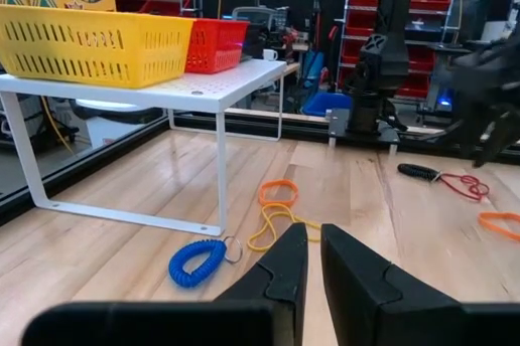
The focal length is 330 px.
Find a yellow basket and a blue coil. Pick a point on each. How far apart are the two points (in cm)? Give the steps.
Yellow basket: pixel (99, 48), depth ≈ 25.2 cm
Blue coil: pixel (186, 280), depth ≈ 25.6 cm
Difference across the image ≈ 19.3 cm
Depth difference = 25.6 - 25.2 = 0.4 cm
Straight-line distance = sqrt(difference across the image^2 + depth difference^2) = sqrt(19.3^2 + 0.4^2) = 19.3 cm
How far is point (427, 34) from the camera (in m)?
3.363
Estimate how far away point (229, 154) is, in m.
0.523
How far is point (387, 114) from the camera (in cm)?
59.1
